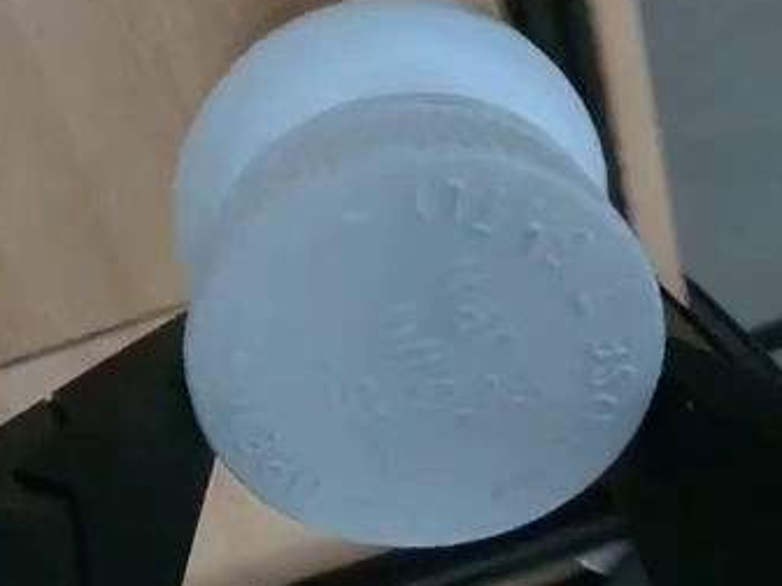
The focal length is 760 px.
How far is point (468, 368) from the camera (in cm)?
8.2
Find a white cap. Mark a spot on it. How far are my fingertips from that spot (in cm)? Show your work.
Where the fingertips would meet: at (414, 331), depth ≈ 10.9 cm
White cap: at (427, 315), depth ≈ 7.9 cm
Forward = object depth − fingertip depth = 7.9 − 10.9 = -3.0 cm
Right of the fingertips ≈ -0.2 cm
Down from the fingertips ≈ -0.7 cm
Straight-line distance = √(forward² + right² + down²) = √((-3.0)² + (-0.2)² + (-0.7)²) = 3.1 cm
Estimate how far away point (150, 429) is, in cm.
7.4
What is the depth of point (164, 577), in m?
0.08
